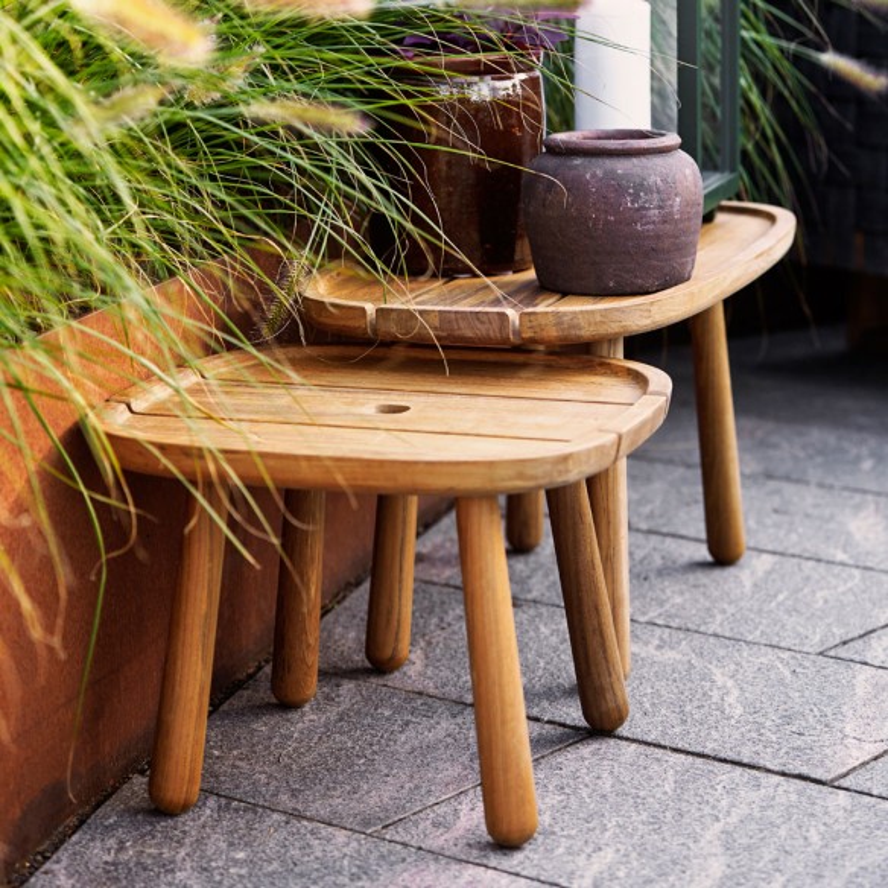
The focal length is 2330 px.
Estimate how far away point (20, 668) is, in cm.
212.8
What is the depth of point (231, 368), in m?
2.30
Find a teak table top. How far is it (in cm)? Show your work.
Pixel: (393, 418)
Opposite edges: (101, 423), (662, 414)
Size in pixels = √((662 − 101)² + (423 − 414)²) = 561 px
Real size ≈ 51.7 cm
Depth = focal length × real size ÷ size in pixels = 2330 × 51.7 ÷ 561 = 214.7 cm
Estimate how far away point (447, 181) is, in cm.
239.4
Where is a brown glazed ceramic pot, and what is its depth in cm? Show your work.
Pixel: (469, 164)
Opposite edges: (453, 274), (485, 58)
Size in pixels = √((485 − 453)² + (274 − 58)²) = 218 px
Real size ≈ 22.4 cm
Depth = focal length × real size ÷ size in pixels = 2330 × 22.4 ÷ 218 = 239.4 cm
